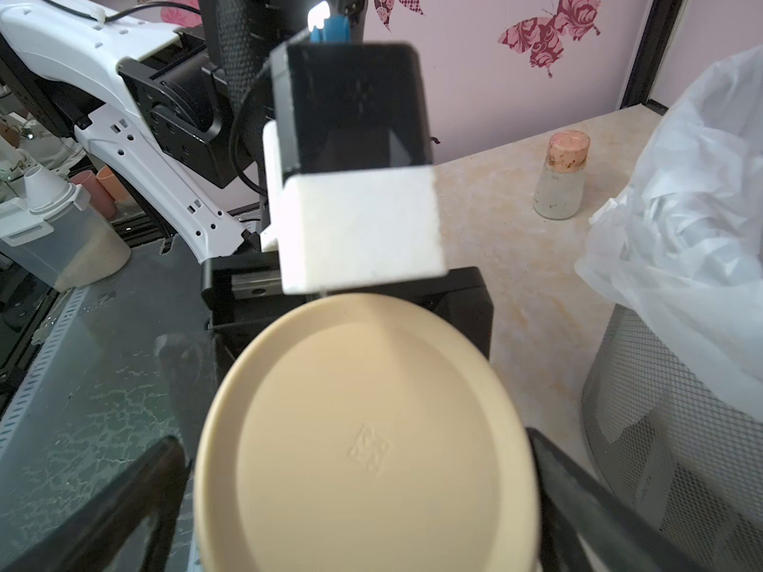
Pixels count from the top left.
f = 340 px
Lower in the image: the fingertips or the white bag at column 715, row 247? the fingertips
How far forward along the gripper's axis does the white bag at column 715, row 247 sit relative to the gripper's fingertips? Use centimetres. about 6.0 cm
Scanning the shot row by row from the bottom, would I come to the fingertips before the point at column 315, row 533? no
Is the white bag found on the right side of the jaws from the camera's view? yes
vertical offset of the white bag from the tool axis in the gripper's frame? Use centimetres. up: 3.2 cm
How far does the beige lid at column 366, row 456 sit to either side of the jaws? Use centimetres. right: 0.3 cm
